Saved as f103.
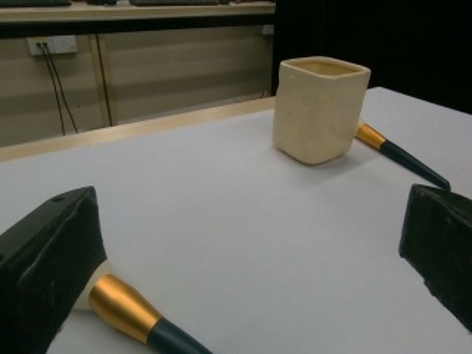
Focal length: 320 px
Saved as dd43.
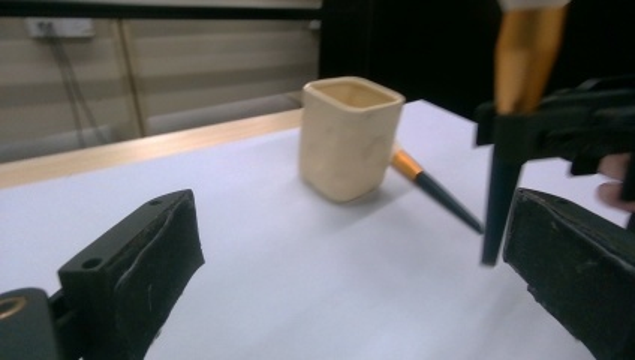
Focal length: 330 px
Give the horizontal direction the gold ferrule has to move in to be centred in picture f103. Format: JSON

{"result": "right"}

